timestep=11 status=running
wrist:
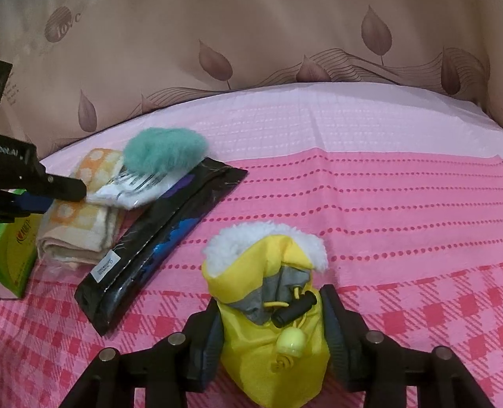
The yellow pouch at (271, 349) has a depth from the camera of 0.079 meters.
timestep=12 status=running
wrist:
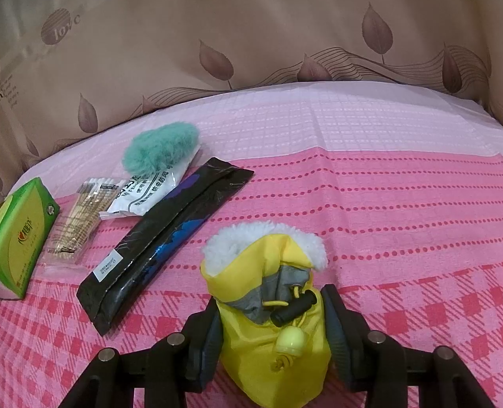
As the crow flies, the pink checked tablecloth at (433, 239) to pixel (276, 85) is 0.297 meters.
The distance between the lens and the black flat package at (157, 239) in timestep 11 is 0.146 meters.
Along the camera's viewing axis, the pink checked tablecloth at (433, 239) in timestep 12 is 0.125 meters out.
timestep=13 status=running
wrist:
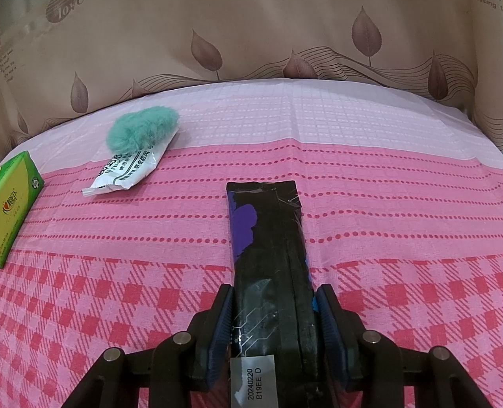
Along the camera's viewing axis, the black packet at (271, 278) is 0.109 meters out.
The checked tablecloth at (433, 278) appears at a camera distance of 0.114 meters.
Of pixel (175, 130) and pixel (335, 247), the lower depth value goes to pixel (335, 247).
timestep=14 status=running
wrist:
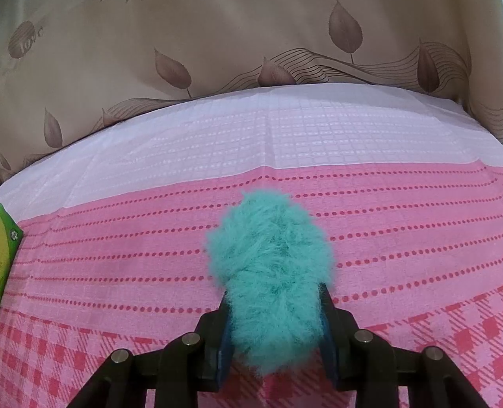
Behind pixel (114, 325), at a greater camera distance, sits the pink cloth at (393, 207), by 0.031 meters.
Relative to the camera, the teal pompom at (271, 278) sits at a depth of 0.118 meters.
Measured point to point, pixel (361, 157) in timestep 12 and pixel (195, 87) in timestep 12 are 0.274 meters apart.
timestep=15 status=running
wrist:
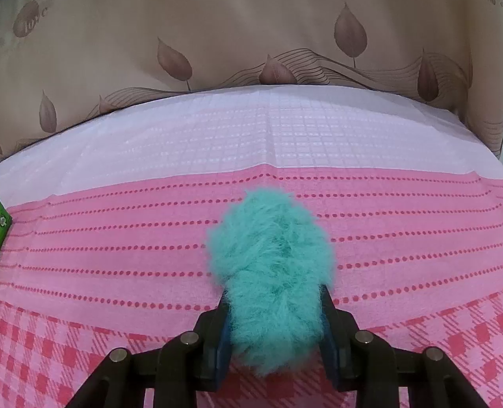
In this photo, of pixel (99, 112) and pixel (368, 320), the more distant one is pixel (99, 112).
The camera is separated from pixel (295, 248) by 0.132 meters.
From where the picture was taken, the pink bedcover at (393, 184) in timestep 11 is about 0.166 meters away.
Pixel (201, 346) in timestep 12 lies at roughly 0.070 meters from the camera.
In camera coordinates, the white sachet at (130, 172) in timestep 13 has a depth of 0.185 meters.
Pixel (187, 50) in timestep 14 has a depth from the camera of 0.315 meters.
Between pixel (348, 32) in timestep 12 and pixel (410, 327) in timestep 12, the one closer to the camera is pixel (410, 327) in timestep 12.
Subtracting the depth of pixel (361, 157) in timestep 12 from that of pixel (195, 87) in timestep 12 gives 0.150 meters.
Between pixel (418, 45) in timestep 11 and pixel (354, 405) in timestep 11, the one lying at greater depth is pixel (418, 45) in timestep 11.
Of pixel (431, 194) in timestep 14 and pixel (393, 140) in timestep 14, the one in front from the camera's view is pixel (431, 194) in timestep 14.
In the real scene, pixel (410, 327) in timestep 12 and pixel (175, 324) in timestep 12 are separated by 0.126 meters, point to point.
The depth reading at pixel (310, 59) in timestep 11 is 0.300 meters.
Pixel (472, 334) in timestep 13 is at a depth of 0.082 meters.
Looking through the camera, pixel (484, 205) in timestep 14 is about 0.145 meters away.
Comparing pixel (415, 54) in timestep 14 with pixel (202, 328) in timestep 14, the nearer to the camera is pixel (202, 328) in timestep 14.
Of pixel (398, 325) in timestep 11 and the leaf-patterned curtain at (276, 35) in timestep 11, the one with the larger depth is the leaf-patterned curtain at (276, 35) in timestep 11.
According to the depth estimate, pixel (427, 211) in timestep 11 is 0.142 meters from the camera.
